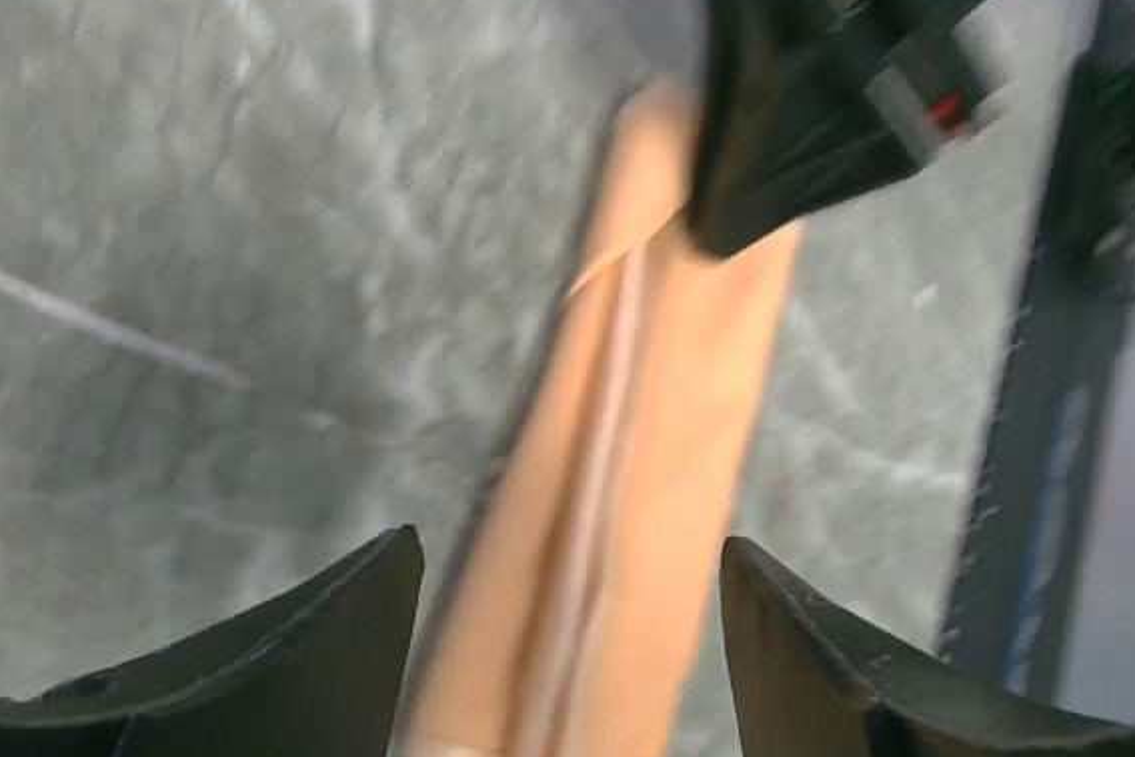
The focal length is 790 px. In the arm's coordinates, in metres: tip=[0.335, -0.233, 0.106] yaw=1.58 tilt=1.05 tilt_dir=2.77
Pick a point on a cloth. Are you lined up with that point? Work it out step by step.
Cloth: at (565, 657)
Where the gripper would land, going straight down: (401, 532)
Error right in the picture ≈ 0.044 m
Error up in the picture ≈ -0.036 m
Picture right, in the arm's axes = (cos(yaw), sin(yaw)) = (cos(1.58), sin(1.58)) = (-0.009, 1.000)
Picture up, in the arm's axes = (-sin(yaw), cos(yaw)) = (-1.000, -0.009)
Move = error right × picture right + error up × picture up = 0.044 × (-0.009, 1.000) + (-0.036) × (-1.000, -0.009) = (0.036, 0.044) m
Goal = tip + move = (0.335, -0.233) + (0.036, 0.044) = (0.371, -0.189) m
Length of the move = √(0.036² + 0.044²) = 0.057 m
Lined up (within 0.02 m)? 0.057 ≥ 0.02, so no
